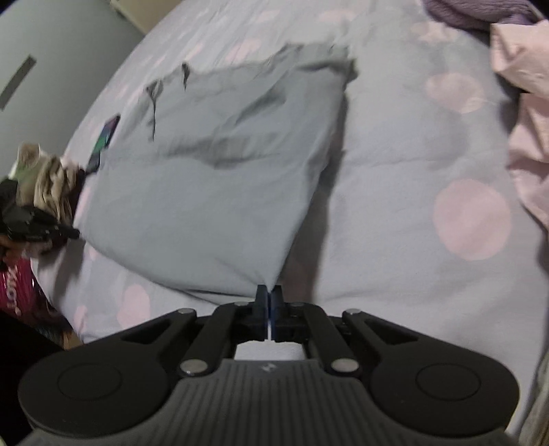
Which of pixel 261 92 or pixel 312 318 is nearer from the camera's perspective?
pixel 312 318

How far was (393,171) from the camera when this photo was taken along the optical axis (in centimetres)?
20.0

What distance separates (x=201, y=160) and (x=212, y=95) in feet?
0.459

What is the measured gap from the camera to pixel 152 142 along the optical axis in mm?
378

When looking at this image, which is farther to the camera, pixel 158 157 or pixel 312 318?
pixel 158 157

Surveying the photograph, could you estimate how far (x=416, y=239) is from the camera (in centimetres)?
17.3

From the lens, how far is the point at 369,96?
236mm

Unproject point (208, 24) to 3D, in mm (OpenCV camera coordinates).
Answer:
(-174, -593, 542)

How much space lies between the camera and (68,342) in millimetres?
1052

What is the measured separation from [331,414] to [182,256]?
0.236 m

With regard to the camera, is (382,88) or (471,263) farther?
(382,88)

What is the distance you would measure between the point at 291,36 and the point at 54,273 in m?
0.710

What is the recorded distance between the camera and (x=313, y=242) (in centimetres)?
21.1

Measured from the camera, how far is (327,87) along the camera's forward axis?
0.770 feet

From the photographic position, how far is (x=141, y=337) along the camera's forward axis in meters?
0.068

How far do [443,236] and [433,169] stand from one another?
0.197ft

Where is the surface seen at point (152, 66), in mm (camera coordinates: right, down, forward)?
(-351, -496, 595)

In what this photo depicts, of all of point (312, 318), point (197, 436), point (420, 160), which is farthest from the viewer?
point (420, 160)

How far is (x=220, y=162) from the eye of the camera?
0.278 m

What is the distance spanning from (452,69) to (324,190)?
22.9 cm

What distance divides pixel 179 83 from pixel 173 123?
13.6cm

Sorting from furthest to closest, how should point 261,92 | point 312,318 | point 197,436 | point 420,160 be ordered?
point 261,92 → point 420,160 → point 312,318 → point 197,436

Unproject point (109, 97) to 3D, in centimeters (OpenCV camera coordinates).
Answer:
(-58.0, -48.8, 70.8)
